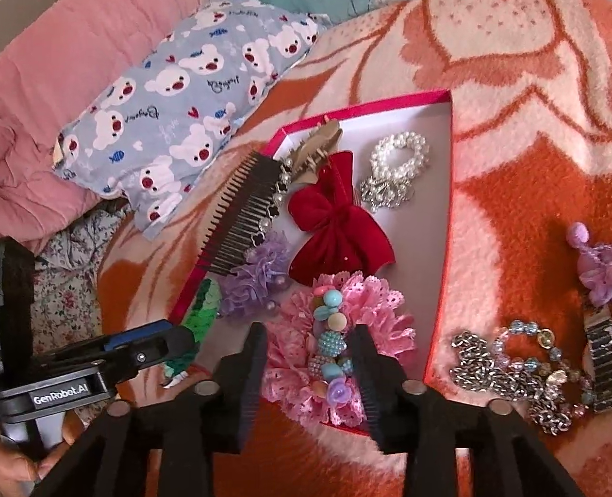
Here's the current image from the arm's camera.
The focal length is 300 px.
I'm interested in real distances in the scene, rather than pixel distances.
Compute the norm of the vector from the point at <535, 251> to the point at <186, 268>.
32.5 cm

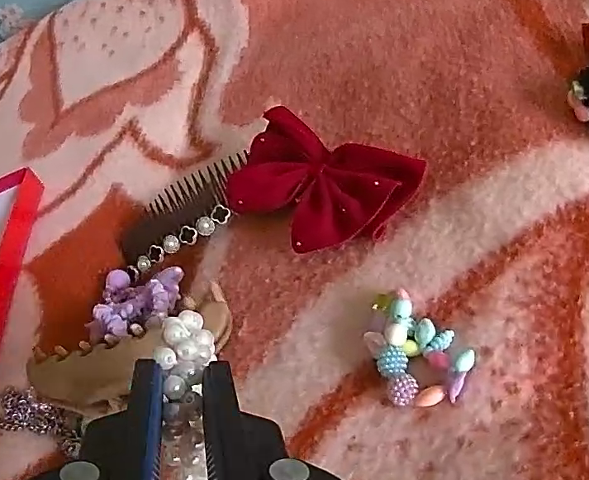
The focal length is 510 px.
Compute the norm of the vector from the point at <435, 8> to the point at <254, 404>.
31.5 cm

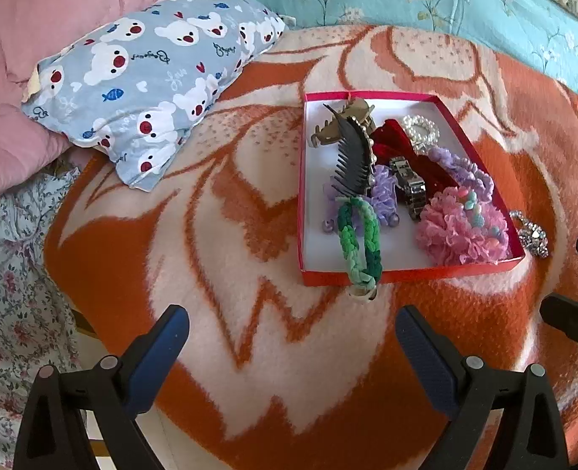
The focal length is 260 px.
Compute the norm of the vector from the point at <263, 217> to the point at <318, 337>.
12.8 cm

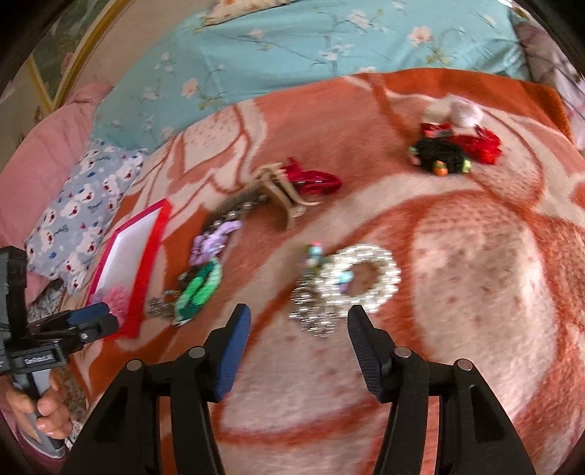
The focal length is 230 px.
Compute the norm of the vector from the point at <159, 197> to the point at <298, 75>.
43.6 cm

